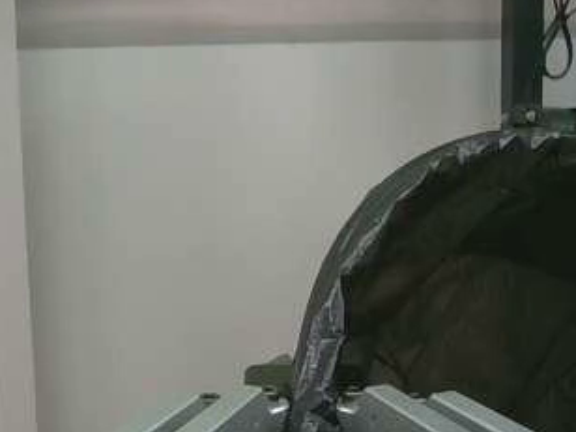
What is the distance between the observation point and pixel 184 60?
1047mm

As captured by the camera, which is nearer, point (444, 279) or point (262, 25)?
point (444, 279)

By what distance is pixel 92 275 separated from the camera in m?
1.071

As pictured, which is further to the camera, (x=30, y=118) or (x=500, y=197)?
(x=30, y=118)

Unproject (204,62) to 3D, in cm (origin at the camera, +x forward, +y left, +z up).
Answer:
(105.0, 12.0, 21.9)

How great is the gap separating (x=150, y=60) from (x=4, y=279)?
1.444 feet

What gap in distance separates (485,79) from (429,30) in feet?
0.361

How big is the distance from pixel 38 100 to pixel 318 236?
0.450m

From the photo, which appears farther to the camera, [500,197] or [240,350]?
[240,350]

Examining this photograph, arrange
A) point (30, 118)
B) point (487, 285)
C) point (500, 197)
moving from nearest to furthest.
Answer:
point (500, 197) → point (487, 285) → point (30, 118)

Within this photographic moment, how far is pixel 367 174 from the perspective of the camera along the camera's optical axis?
42.37 inches

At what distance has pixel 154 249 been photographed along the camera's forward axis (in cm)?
107.5

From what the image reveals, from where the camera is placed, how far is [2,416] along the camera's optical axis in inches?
27.35

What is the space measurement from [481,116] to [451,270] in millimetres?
856

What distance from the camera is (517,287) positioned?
0.287 m

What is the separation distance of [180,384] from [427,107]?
1.808 feet

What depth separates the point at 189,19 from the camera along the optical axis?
3.415ft

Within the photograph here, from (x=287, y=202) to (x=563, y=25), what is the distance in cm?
43.9

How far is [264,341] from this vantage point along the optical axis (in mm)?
1104

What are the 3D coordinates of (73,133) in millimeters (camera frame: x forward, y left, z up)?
(1045, 307, 117)

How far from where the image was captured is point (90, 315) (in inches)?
42.42

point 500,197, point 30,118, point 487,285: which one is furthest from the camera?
point 30,118

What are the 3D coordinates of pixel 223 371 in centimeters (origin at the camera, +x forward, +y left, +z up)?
(110.3, 9.7, -23.4)
